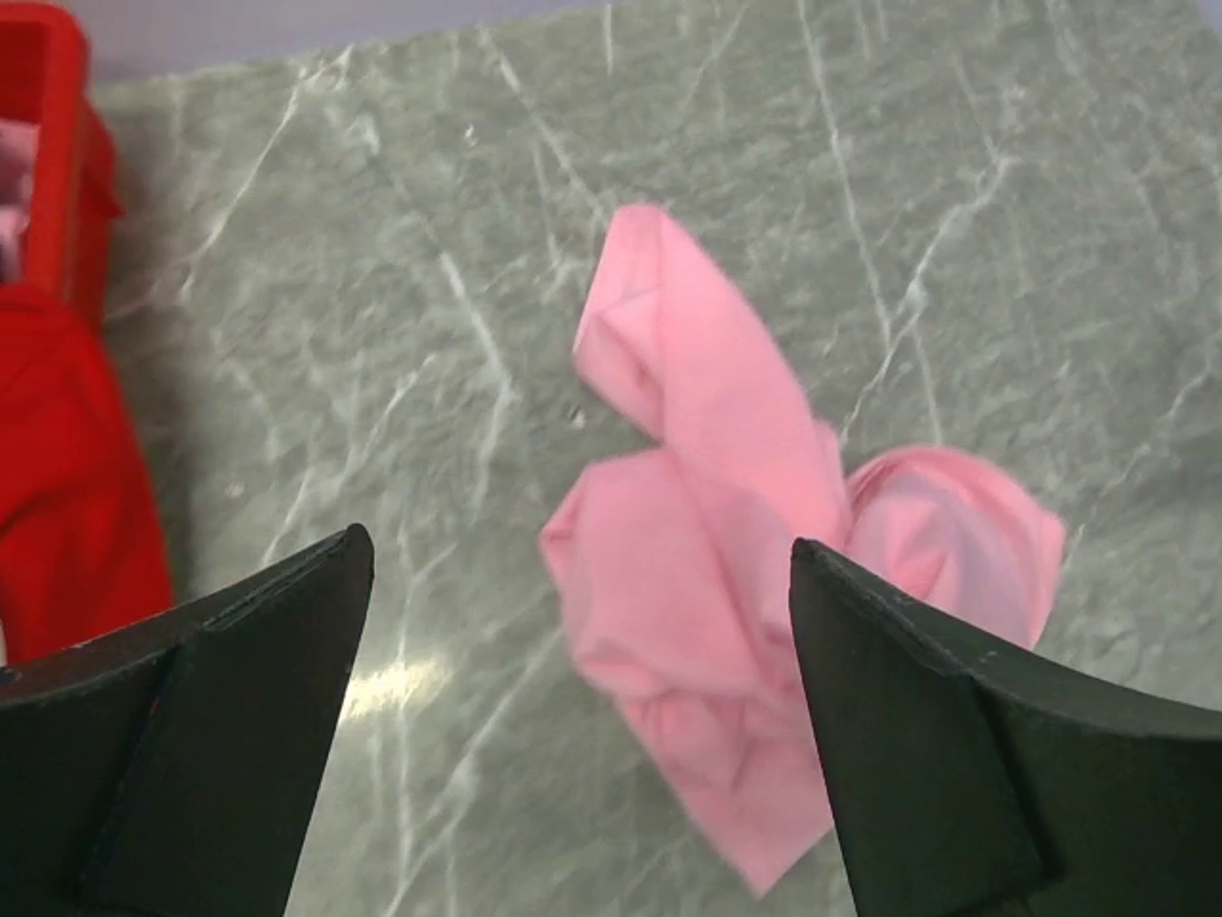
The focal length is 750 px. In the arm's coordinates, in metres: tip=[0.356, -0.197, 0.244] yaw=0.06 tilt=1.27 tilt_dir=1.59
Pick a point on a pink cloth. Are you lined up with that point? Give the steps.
Pink cloth: pixel (669, 543)
Where the gripper would land, going straight down: (529, 675)
Offset right in the image ≈ 0.062 m
Offset up in the image ≈ 0.059 m
Image right, in the arm's axes = (cos(yaw), sin(yaw)) = (cos(0.06), sin(0.06)) = (0.998, 0.060)
Image up, in the arm's axes = (-sin(yaw), cos(yaw)) = (-0.060, 0.998)
Move = offset right × image right + offset up × image up = 0.062 × (0.998, 0.060) + 0.059 × (-0.060, 0.998) = (0.058, 0.063) m
Goal = tip + move = (0.356, -0.197) + (0.058, 0.063) = (0.414, -0.134) m
Distance to move = √(0.058² + 0.063²) = 0.086 m
Lined up (within 0.02 m)? 0.086 ≥ 0.02, so no
